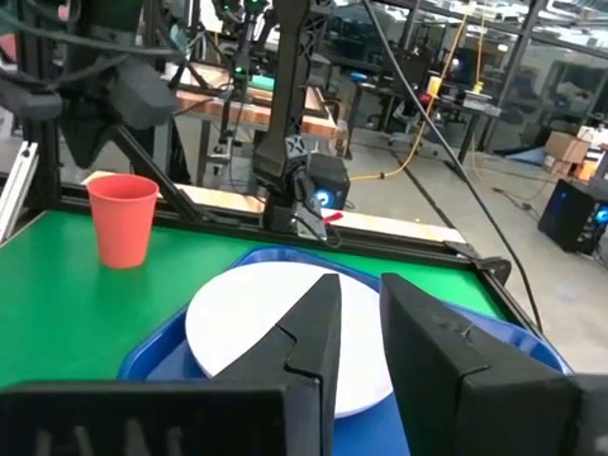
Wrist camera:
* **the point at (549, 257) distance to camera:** 3.0 m
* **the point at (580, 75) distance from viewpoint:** 4.7 m
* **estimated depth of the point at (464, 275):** 0.7 m
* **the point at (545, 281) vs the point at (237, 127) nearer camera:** the point at (237, 127)
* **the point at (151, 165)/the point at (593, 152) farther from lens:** the point at (593, 152)
